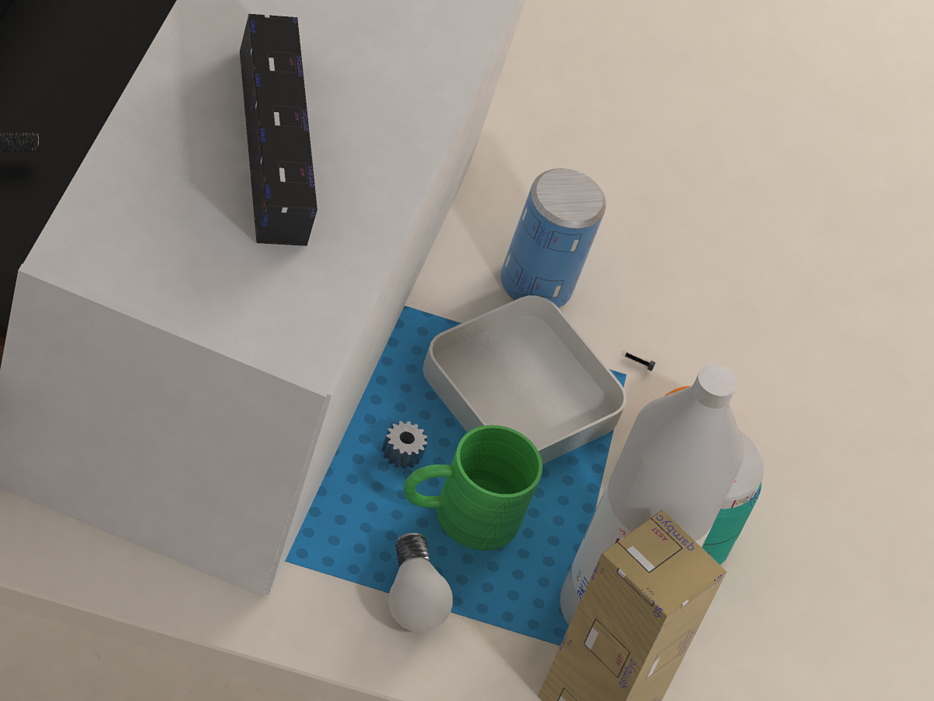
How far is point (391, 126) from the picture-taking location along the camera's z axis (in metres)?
2.577

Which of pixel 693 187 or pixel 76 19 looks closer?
pixel 76 19

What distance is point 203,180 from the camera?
8.202 ft

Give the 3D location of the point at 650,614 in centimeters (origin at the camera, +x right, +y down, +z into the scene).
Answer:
(13.7, 19.6, 243.8)

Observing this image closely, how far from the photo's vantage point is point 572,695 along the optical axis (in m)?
2.567

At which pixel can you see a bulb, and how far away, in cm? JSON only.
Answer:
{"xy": [418, 587], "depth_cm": 258.1}

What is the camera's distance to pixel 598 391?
2804mm

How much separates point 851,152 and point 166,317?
0.880 meters

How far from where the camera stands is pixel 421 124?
8.482ft

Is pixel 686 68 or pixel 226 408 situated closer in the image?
pixel 226 408

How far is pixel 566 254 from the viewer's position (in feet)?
9.138

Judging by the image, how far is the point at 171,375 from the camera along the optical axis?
2437 mm

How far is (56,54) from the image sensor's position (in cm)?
265.8

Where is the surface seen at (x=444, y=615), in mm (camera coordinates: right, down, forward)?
(-18, 210, 2591)

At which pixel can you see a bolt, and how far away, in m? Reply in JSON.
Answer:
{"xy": [641, 361], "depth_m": 2.834}

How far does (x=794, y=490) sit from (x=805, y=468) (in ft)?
0.090

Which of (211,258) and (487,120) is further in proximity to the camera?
(487,120)

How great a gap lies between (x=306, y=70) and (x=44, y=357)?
321 mm

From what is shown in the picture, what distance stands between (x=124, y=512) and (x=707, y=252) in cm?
63.9
